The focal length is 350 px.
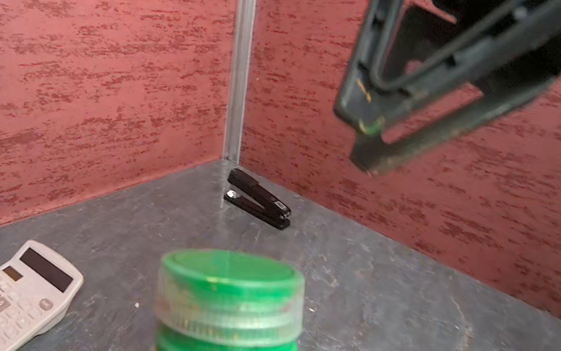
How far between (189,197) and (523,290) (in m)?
0.604

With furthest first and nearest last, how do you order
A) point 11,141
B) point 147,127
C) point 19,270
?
point 147,127 > point 11,141 > point 19,270

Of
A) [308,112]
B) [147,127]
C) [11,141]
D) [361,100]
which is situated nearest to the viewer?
[361,100]

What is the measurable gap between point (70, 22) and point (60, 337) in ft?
1.490

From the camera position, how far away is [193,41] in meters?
0.761

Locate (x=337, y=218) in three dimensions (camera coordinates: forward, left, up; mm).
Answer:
(743, -104, -80)

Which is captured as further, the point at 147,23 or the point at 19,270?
the point at 147,23

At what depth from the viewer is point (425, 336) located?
50.7cm

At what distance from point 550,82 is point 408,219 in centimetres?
62.7

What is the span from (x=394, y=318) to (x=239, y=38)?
0.653 metres

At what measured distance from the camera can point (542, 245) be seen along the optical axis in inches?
25.83

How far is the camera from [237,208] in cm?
70.5

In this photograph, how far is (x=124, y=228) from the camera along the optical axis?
57.5 centimetres

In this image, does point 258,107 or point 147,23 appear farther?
point 258,107

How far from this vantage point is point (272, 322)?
0.069 m

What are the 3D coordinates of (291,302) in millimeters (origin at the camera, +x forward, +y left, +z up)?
(72, -1, -23)

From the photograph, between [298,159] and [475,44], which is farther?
[298,159]

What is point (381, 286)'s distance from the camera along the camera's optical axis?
0.580 meters

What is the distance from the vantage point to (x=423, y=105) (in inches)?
4.69

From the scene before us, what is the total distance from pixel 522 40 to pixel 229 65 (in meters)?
0.826

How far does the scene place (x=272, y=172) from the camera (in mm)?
933

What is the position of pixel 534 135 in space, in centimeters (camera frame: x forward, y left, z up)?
(62.6, -37.8, 5.7)

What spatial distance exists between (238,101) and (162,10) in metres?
0.302
